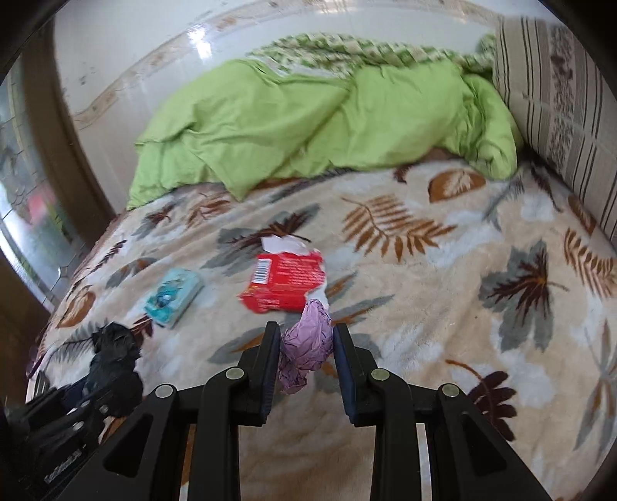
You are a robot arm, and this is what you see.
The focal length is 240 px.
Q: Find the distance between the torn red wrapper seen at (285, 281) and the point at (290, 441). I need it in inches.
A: around 6 in
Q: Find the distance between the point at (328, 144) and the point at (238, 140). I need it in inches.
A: around 7 in
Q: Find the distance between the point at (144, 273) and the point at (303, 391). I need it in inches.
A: around 12 in
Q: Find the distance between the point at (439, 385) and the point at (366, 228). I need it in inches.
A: around 8 in
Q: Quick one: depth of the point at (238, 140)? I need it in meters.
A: around 0.41 m
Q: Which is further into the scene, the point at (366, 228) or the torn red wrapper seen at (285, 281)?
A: the point at (366, 228)
